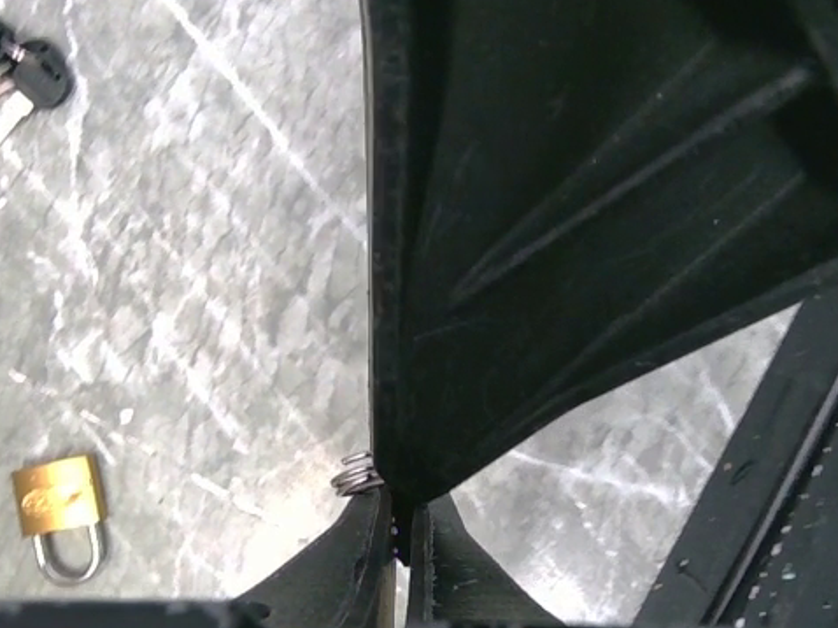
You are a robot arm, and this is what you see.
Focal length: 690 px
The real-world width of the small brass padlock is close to 1.5 in.
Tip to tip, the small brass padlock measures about 2.3 in.
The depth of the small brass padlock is 12.3 in.
